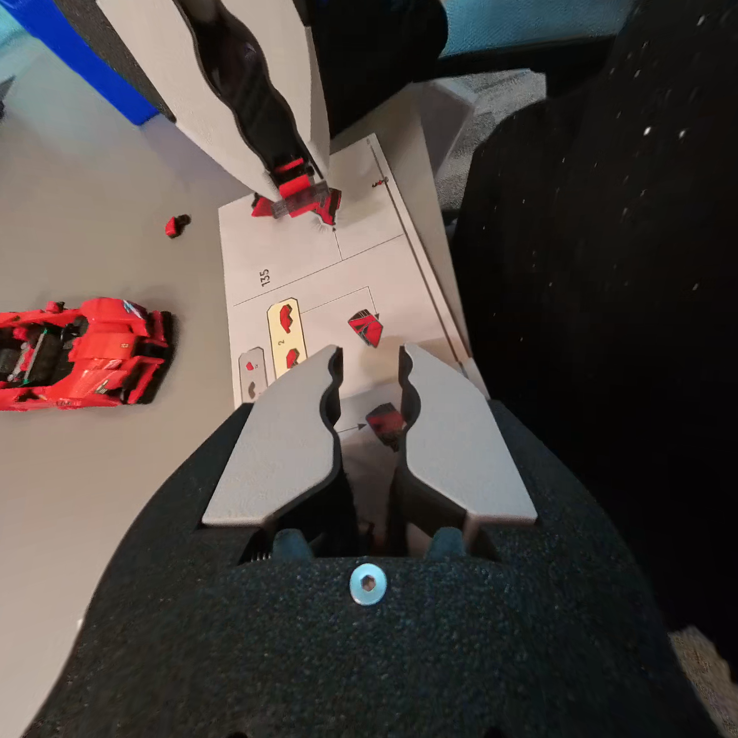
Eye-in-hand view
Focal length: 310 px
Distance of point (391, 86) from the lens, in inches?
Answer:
8.5 inches.
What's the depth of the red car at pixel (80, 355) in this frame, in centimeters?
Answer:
18.4 centimeters.
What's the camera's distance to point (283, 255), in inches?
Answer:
7.9 inches.
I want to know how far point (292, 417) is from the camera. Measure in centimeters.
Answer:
8.9 centimeters.
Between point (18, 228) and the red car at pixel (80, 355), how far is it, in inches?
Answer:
10.3 inches.
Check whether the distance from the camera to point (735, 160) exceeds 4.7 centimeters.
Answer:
Yes.
